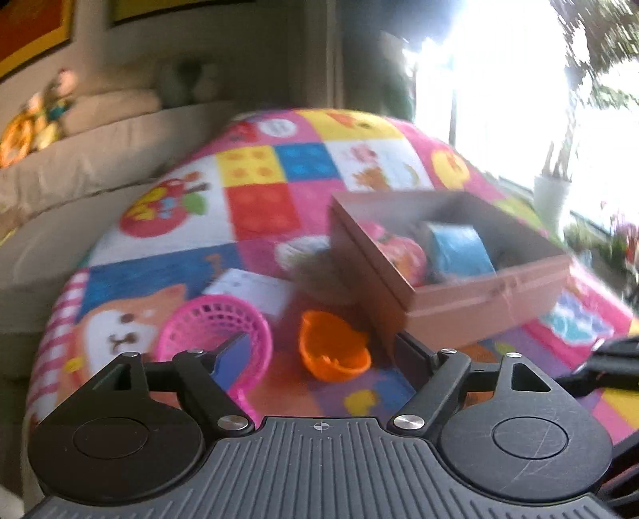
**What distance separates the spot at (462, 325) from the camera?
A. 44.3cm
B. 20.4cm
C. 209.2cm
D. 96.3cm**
B

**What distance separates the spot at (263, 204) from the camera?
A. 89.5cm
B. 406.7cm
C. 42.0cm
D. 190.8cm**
C

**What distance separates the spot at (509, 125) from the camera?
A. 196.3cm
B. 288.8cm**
A

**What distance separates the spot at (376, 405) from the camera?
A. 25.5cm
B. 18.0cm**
B

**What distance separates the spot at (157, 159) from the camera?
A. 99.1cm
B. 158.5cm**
A

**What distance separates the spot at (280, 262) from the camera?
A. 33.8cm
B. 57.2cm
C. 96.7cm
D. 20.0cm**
A

